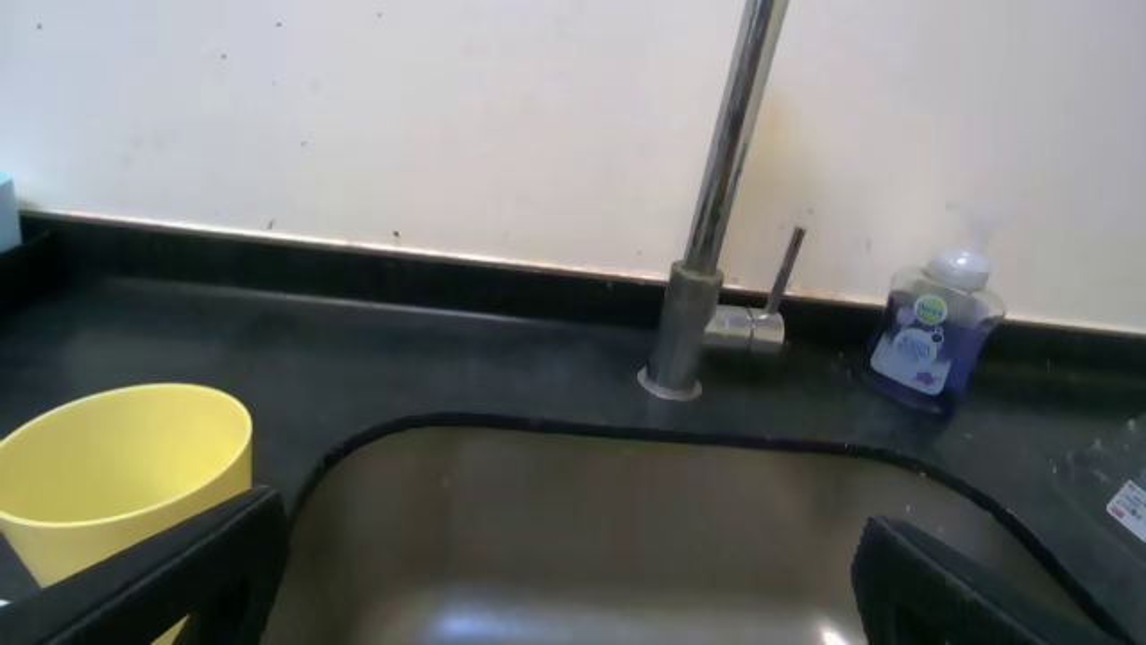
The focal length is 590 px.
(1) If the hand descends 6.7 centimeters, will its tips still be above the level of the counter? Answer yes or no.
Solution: yes
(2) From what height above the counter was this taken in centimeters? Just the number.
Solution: 24.1
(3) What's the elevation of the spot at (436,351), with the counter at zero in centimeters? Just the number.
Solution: 0.0
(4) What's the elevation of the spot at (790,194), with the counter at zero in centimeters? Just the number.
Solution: 12.4
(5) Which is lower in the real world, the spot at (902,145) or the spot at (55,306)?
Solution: spot at (55,306)
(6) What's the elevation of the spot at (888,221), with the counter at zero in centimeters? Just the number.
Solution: 11.1
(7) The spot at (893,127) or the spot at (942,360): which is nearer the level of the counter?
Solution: spot at (942,360)
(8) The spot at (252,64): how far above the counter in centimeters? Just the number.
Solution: 17.2
